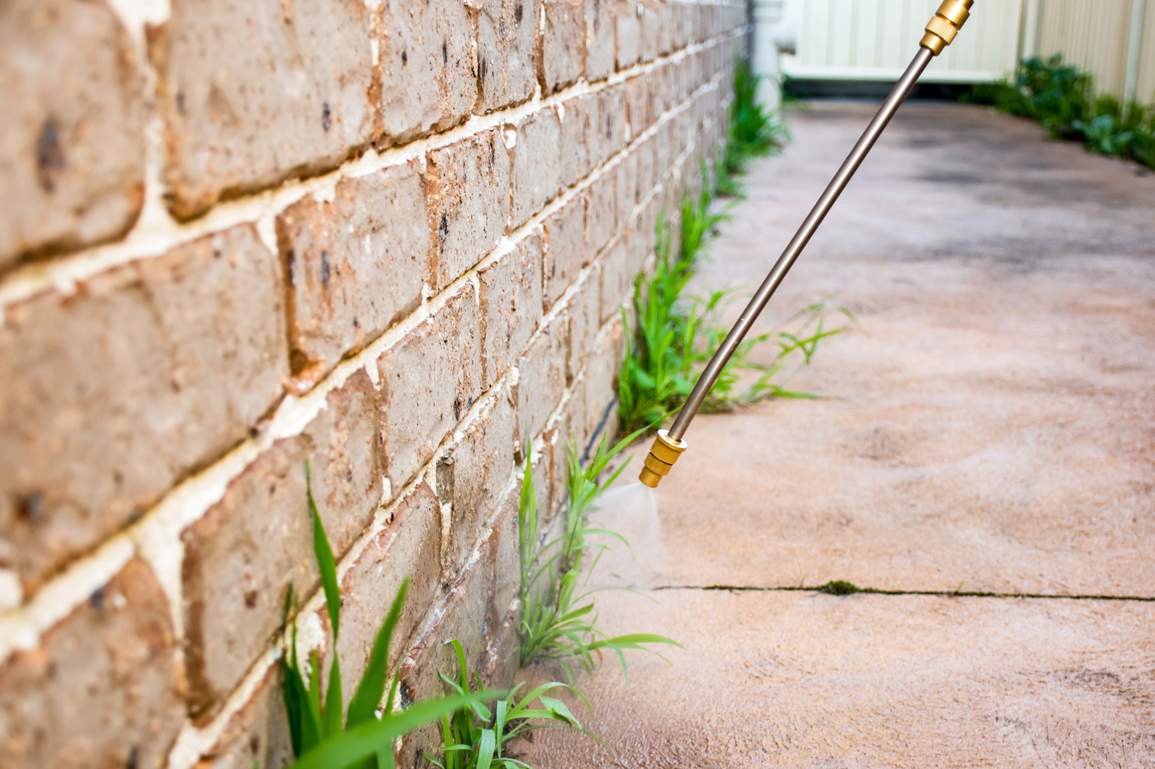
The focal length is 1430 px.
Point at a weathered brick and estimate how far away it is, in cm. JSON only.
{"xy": [274, 538], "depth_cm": 64.5}
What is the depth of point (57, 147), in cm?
50.3
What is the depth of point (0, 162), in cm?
48.2
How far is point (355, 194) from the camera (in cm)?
72.1
